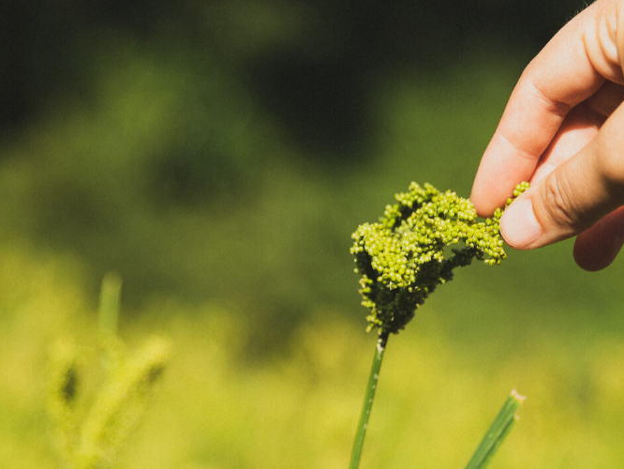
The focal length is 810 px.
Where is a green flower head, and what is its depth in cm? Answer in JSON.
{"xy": [421, 249], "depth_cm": 30.1}
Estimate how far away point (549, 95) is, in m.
0.426
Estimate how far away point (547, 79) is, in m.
0.422
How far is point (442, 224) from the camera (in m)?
0.308
